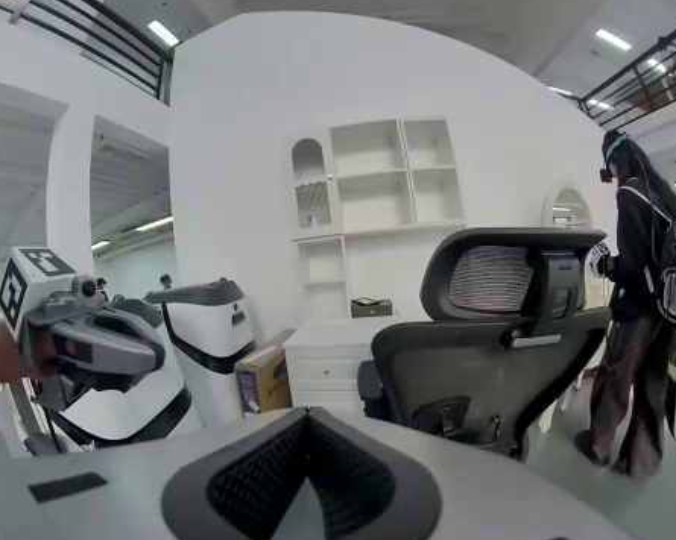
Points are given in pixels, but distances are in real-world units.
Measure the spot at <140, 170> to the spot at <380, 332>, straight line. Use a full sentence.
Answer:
The vector from the spot at <140, 170> to the spot at <380, 332> has a length of 341.7 centimetres.
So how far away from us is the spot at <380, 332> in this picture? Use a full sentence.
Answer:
From the viewpoint of this photo, the spot at <380, 332> is 39.4 centimetres away.
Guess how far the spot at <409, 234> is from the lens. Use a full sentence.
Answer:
The camera is separated from the spot at <409, 234> by 139.7 centimetres.
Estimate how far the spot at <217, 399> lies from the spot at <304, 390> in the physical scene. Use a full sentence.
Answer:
The 3D distance between the spot at <304, 390> and the spot at <217, 399> comes to 48.5 centimetres.
